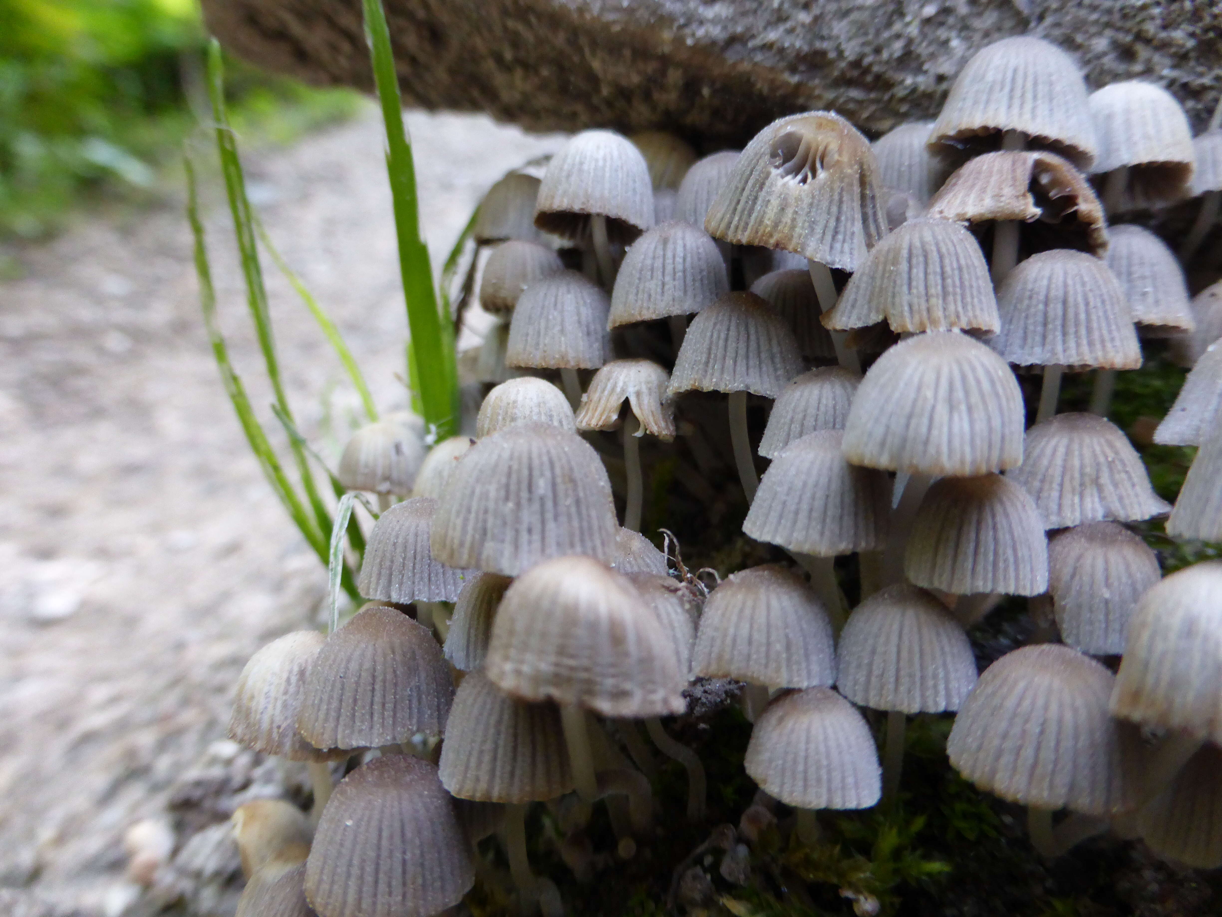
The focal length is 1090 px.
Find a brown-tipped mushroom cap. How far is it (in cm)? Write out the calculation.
Pixel: (1046, 734)
Endpoints: (970, 692), (1139, 788)
Size in pixels = √((1139 - 970)² + (788 - 692)²) = 194 px
Actual size ≈ 1.0 cm
Distance from the camera = focal length · actual size / size in pixels = 1090 · 1.0 / 194 = 5.6 cm
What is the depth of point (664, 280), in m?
0.080
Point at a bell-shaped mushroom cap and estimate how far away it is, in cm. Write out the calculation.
Pixel: (584, 642)
Endpoints: (501, 605), (682, 688)
Size in pixels = √((682 - 501)² + (688 - 605)²) = 199 px
Actual size ≈ 1.0 cm
Distance from the camera = focal length · actual size / size in pixels = 1090 · 1.0 / 199 = 5.5 cm
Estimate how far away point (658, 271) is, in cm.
8.0
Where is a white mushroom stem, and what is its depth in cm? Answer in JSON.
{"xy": [687, 762], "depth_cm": 7.7}
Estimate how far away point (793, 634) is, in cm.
6.4
